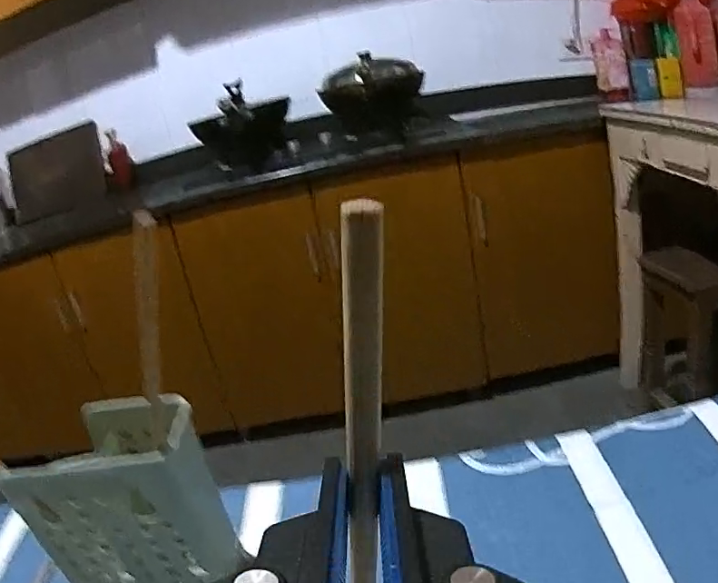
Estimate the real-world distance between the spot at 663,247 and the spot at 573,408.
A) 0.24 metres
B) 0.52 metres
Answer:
B
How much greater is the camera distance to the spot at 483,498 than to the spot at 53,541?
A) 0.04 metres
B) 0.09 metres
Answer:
B
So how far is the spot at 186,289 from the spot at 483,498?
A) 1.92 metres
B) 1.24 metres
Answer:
B
